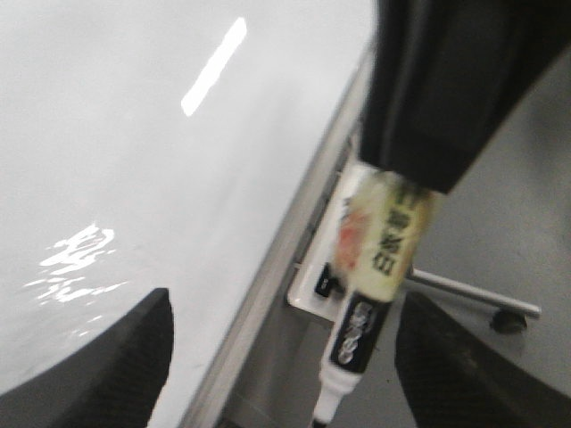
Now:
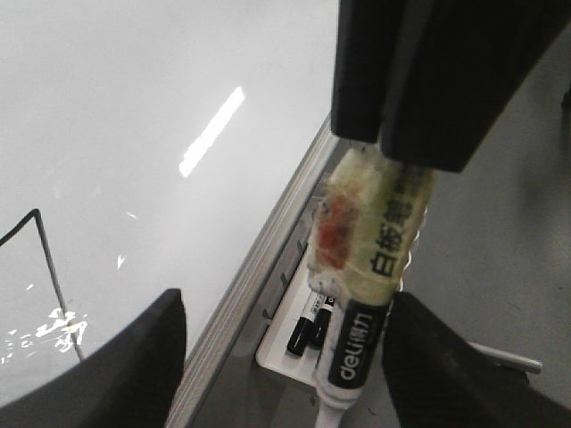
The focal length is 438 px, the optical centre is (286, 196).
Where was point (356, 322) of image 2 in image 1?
moved
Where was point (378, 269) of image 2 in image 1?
moved
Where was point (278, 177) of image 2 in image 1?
[313, 131]
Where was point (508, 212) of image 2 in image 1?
[519, 162]
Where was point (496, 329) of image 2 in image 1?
[498, 274]
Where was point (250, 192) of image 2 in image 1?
[286, 145]
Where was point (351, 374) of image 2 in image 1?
on the gripper
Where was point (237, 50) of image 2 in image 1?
out of view
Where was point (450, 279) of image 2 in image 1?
[456, 226]
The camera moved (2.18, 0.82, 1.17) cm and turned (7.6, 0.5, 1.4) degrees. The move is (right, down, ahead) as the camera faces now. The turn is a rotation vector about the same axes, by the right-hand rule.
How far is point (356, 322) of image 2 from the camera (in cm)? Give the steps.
Match in image 1: it moved, so can't triangulate
Depth ~ 11.5 cm
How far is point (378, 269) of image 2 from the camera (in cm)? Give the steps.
Match in image 1: it moved, so can't triangulate
Depth ~ 11.3 cm
